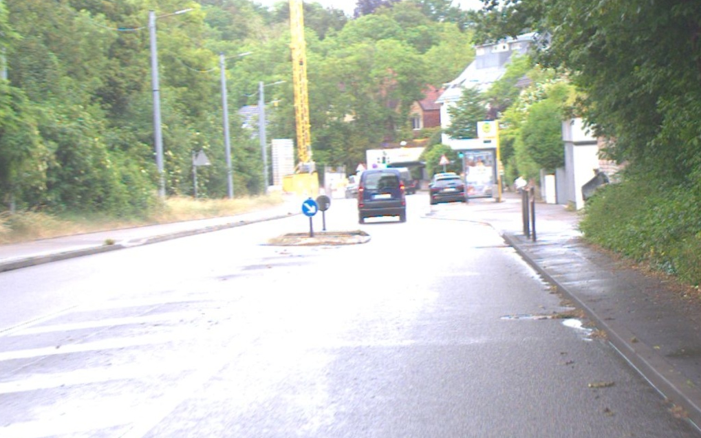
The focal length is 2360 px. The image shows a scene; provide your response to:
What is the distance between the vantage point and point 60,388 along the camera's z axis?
17.1m

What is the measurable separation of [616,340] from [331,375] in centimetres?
434

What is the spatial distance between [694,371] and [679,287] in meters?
10.4

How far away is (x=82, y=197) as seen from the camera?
2931 inches

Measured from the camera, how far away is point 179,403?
16.0 m

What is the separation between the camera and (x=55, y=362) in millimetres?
19349

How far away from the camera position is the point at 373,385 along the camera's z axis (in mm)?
17451

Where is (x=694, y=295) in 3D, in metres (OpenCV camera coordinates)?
(3.77, 0.83, 25.97)

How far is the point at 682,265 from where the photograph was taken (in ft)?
100

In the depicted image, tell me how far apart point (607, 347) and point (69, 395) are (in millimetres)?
6217

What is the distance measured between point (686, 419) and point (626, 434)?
32.4 inches

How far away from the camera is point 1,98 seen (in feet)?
188

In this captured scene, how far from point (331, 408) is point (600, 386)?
2836 millimetres

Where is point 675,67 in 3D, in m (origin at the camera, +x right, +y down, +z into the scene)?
(4.72, -2.18, 34.30)

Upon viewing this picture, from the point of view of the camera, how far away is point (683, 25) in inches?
1139

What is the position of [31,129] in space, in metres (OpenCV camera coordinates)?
(-8.02, -2.24, 59.12)

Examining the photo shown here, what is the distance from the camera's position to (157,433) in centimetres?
1407
